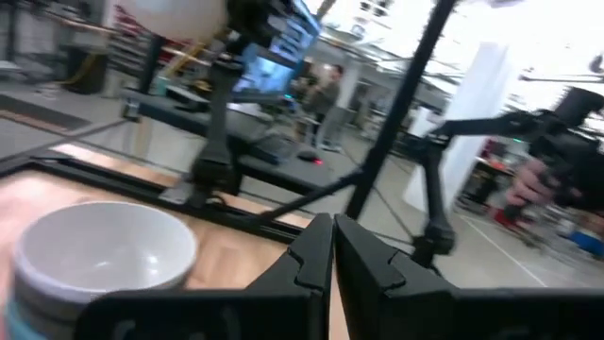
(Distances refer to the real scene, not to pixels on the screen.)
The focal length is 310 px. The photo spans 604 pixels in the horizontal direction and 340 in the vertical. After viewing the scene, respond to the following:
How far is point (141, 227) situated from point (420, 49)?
608mm

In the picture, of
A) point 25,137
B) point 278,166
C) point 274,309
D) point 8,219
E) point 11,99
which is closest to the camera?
point 274,309

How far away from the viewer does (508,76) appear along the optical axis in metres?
3.686

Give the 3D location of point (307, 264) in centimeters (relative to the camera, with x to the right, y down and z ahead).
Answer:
(0.1, 2.0, 6.8)

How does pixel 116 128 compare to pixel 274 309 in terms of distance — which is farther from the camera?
pixel 116 128

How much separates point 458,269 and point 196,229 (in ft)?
10.312

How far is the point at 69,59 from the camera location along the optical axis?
3.643 meters

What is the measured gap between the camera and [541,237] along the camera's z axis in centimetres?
492.6

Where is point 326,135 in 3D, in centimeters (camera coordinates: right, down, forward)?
(29.1, -51.0, 420.4)

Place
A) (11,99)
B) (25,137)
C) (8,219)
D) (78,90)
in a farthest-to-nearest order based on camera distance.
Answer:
1. (78,90)
2. (11,99)
3. (25,137)
4. (8,219)

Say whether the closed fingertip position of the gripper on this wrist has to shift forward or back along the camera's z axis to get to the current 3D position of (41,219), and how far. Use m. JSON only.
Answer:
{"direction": "forward", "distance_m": 0.170}

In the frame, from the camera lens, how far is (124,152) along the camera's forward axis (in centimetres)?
281.6

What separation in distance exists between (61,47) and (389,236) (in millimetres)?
4343

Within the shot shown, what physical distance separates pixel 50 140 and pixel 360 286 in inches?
132.21

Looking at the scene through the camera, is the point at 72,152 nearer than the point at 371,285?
No

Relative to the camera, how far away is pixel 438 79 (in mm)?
4587

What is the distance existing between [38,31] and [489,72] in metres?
5.361

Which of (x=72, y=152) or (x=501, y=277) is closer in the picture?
(x=72, y=152)

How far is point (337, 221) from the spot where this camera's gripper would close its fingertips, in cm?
1.3

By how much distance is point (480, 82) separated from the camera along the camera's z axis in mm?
3745

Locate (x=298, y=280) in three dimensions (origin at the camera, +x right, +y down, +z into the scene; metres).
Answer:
(-0.001, 0.022, 0.061)

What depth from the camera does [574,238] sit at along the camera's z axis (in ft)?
15.940

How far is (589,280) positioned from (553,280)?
966 mm

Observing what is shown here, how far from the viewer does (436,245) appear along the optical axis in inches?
30.91

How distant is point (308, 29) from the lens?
1356 millimetres

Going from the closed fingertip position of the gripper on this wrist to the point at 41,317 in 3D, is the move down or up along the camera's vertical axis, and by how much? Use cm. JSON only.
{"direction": "down", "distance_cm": 10.5}

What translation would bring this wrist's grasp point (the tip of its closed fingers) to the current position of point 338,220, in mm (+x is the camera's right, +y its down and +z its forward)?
(1, -4, -12)
